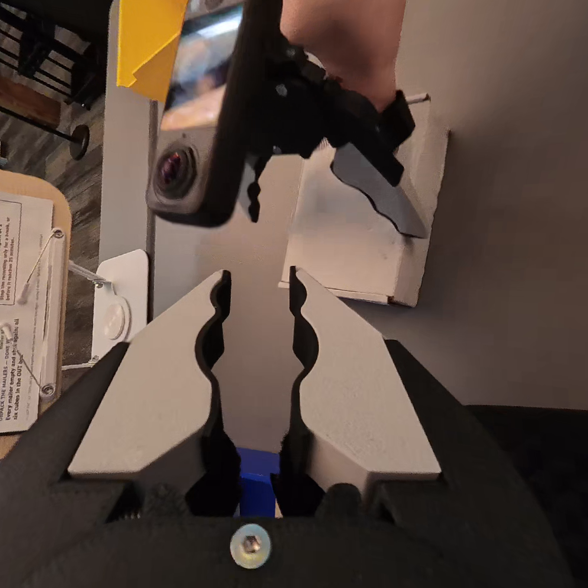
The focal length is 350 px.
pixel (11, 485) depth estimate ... 56mm
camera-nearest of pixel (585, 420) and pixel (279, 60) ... pixel (279, 60)
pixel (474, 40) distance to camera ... 307mm
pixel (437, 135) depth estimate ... 291mm
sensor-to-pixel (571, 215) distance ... 259mm
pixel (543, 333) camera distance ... 259mm
